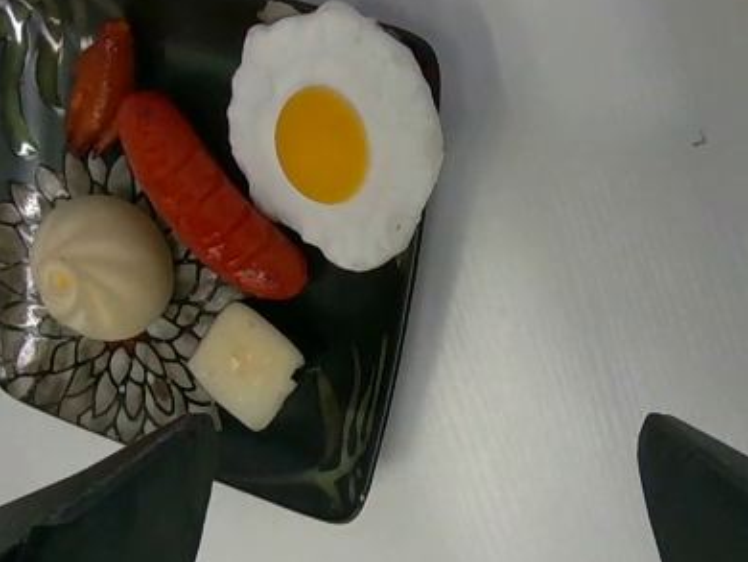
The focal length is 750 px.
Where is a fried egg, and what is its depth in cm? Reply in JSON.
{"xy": [334, 117], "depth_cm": 24.8}
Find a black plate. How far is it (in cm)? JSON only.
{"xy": [45, 6], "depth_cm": 28.1}
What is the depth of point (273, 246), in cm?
27.4
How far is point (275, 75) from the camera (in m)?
0.26
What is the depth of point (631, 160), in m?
0.25
